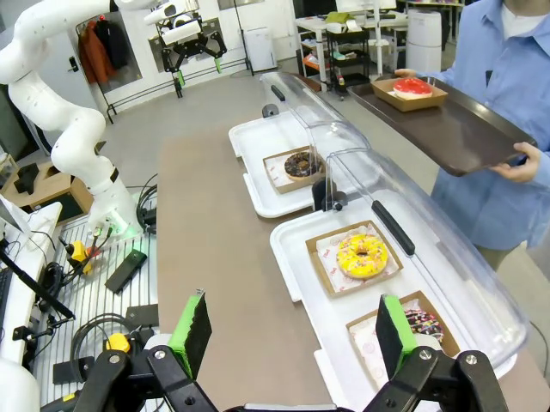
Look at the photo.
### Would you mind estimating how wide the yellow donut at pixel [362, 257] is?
93 millimeters

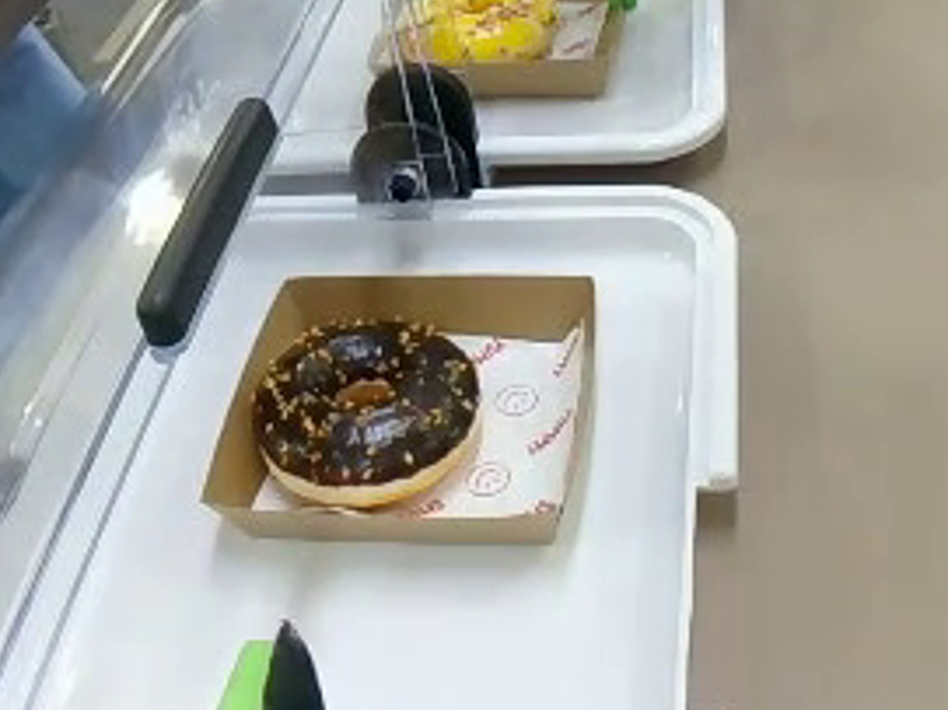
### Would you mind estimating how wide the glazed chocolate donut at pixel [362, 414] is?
89 millimeters

